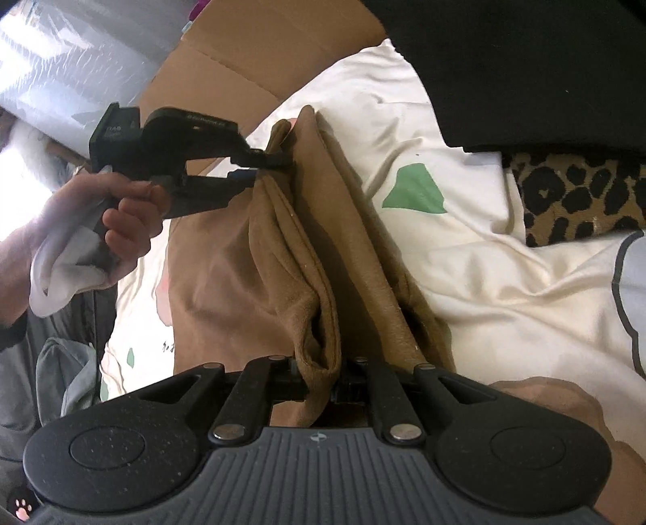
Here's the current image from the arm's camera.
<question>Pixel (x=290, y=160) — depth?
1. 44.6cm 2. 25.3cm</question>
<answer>2</answer>
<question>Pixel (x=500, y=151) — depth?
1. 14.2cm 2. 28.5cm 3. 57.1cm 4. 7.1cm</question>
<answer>1</answer>
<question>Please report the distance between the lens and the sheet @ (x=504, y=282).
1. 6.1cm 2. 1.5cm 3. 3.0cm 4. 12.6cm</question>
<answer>4</answer>
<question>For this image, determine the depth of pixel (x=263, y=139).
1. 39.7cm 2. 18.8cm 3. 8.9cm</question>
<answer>1</answer>
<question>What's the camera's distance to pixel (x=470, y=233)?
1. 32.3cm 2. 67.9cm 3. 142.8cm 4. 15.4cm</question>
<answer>4</answer>
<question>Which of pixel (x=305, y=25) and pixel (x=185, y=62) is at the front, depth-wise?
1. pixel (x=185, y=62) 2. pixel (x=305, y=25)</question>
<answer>2</answer>
